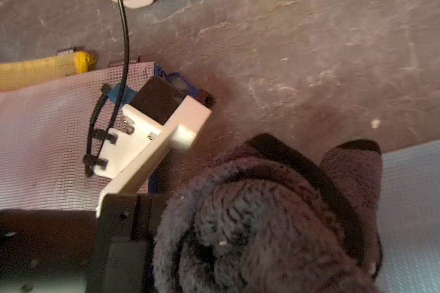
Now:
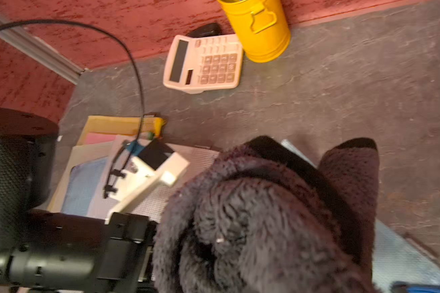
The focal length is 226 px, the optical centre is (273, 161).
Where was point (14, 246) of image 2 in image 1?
moved
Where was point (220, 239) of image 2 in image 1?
moved
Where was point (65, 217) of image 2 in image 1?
moved
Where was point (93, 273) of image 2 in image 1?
moved
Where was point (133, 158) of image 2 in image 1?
moved
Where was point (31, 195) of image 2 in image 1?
moved
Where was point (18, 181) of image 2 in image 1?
moved
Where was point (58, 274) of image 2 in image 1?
moved
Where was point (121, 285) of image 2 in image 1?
moved
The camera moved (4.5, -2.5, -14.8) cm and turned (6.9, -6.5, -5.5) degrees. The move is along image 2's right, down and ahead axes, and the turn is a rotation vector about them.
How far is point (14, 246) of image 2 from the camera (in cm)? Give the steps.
Same point in image 1: it moved, so can't triangulate
Estimated depth ≈ 17.4 cm
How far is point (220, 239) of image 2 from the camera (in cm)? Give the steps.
Same point in image 1: it moved, so can't triangulate
Estimated depth ≈ 7.7 cm
